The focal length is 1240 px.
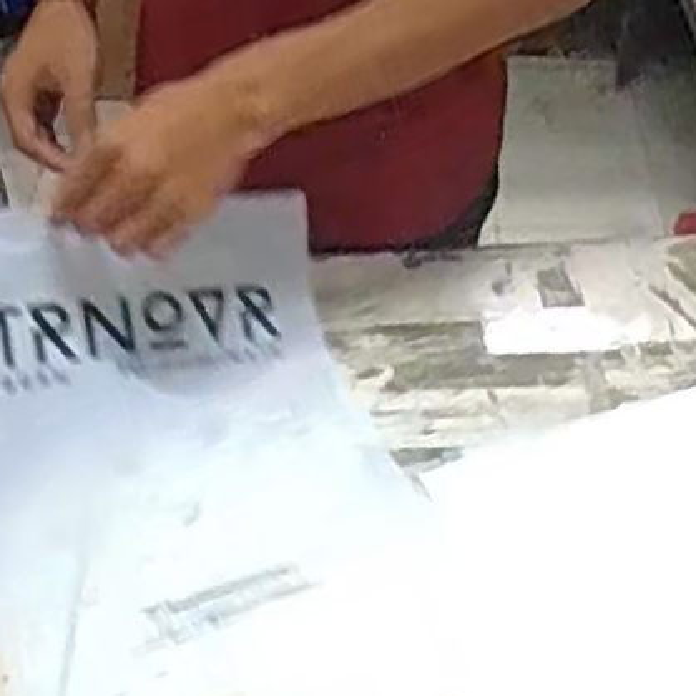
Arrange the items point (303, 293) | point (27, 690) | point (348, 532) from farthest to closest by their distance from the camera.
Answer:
point (303, 293) > point (348, 532) > point (27, 690)

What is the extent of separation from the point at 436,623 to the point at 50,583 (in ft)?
0.71

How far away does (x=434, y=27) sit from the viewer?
2.492 feet

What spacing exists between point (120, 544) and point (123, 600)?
0.04 meters

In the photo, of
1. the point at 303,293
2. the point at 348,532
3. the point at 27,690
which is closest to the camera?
the point at 27,690

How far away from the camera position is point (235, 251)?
0.82 meters

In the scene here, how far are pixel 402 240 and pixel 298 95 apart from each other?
189mm

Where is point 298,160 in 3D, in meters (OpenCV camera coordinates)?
(-0.034, -0.125, 0.839)

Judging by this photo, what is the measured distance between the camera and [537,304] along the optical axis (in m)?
0.85

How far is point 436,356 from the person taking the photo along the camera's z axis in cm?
82.9

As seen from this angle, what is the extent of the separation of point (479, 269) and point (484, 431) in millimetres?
159

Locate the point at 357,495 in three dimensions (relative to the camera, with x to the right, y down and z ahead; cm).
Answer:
(0.6, 8.8, 72.8)

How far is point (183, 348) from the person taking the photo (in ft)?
2.62

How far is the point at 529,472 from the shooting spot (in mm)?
739

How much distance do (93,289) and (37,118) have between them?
174mm

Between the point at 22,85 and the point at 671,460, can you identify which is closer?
the point at 671,460

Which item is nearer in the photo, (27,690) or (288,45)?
(27,690)

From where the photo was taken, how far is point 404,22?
0.75 m

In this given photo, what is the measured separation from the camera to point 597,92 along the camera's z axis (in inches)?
97.14

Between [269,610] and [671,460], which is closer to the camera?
[269,610]

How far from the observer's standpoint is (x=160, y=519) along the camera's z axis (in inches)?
28.03

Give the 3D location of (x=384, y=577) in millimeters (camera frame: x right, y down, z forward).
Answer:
(20, 128, 685)

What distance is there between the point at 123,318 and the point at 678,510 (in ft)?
1.17
